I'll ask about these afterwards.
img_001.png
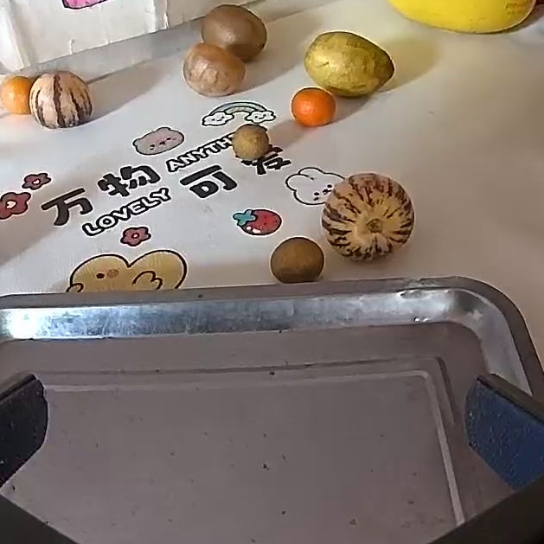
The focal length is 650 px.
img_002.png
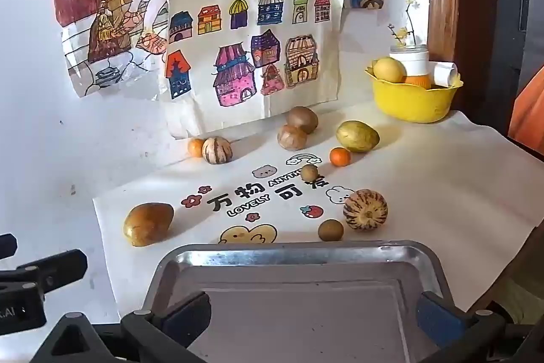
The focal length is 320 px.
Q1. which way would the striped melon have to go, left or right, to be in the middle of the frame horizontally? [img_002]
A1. left

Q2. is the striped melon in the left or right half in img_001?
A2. right

